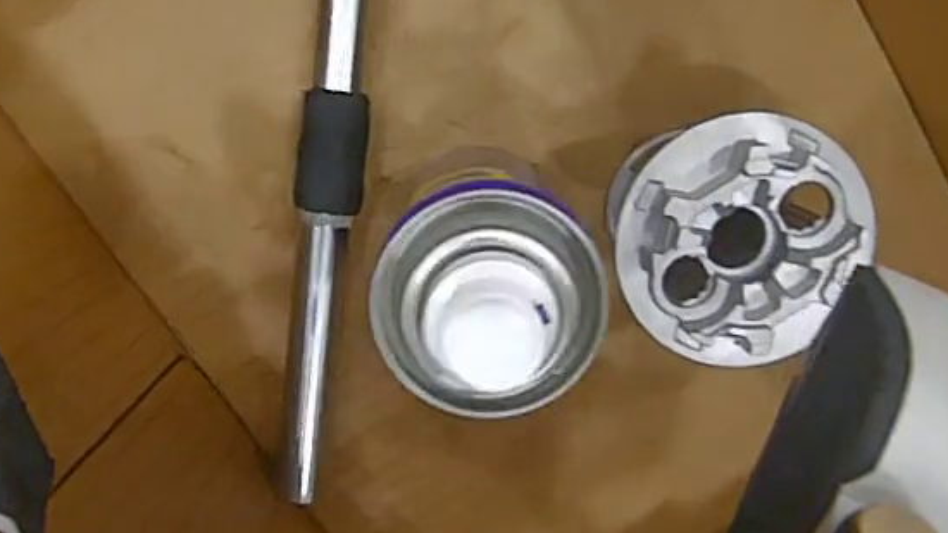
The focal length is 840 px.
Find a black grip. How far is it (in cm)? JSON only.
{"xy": [336, 119], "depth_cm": 22.1}
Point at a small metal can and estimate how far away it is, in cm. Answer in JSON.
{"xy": [490, 283], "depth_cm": 16.1}
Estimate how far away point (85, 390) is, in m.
0.204
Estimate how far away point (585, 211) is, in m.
0.245
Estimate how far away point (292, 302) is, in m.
0.252
